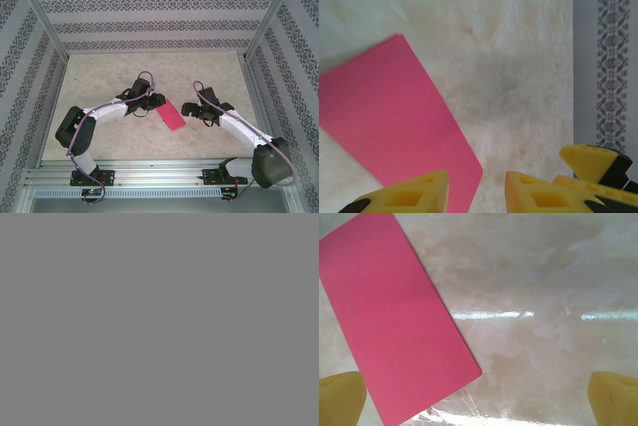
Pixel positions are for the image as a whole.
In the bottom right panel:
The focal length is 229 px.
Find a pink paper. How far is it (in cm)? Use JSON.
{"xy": [395, 311], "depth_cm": 20.8}
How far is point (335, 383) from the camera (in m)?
0.078
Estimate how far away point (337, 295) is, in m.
0.226
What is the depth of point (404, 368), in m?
0.203
